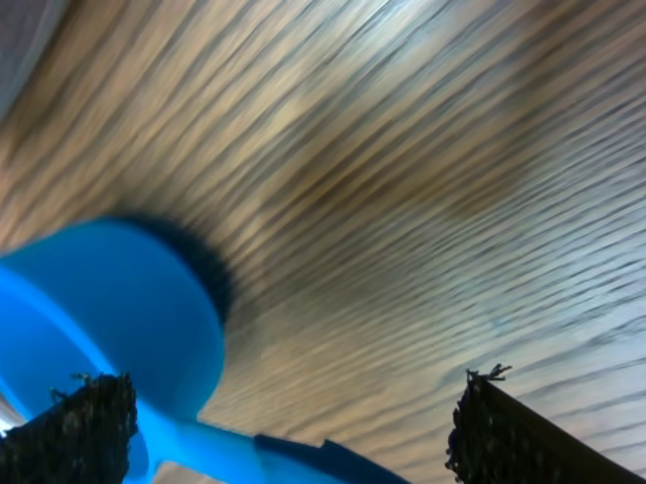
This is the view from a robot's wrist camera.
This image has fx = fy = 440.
> Could you estimate how far the small blue scoop at <89, 323> is from the camera? I need it in metres. Just the number.
0.117
> How far are the small blue scoop at <89, 323> and the spot at pixel <522, 156> from each other? I need it in metres. Just the number.
0.122
> Can you tell how far the spot at pixel <382, 207> is from the camera? I need it in metres. Just the number.
0.127
> does the spot at pixel <232, 188> exceed 0.3 metres in distance from the camera
no
> Need the camera-distance difference: the spot at pixel <420, 331> minus the spot at pixel <522, 156>. I need it in metres. Just the number.
0.036
> Between the spot at pixel <561, 260> and the spot at pixel <357, 426>, what's closest to the camera?
spot at pixel <561, 260>
> Compute the depth of the spot at pixel <633, 222> in camera coordinates. I need it in metres. Just the number.
0.110
